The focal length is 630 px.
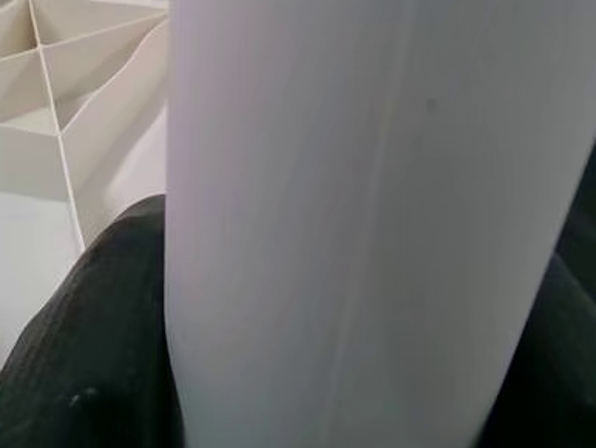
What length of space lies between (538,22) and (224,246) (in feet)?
0.105

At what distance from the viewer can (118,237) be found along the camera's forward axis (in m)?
0.068

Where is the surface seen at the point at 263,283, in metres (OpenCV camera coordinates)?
(-0.003, 0.005, 0.053)

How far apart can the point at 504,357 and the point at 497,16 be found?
3.1 cm

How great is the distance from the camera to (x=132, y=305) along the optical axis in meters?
0.060

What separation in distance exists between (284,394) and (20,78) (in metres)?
0.307

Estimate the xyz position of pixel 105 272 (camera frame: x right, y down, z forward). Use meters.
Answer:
(-0.020, 0.005, 0.063)

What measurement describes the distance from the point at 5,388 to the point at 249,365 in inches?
0.88

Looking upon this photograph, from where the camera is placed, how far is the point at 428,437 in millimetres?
59

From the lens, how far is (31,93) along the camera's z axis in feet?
1.034

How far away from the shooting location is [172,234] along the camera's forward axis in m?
0.058

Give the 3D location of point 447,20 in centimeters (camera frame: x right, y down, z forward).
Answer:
(1.2, -1.7, 5.0)

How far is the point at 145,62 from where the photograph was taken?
1.138 feet

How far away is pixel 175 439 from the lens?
64 millimetres

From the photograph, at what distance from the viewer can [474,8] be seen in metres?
0.050

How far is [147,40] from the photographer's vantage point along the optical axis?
0.353 meters
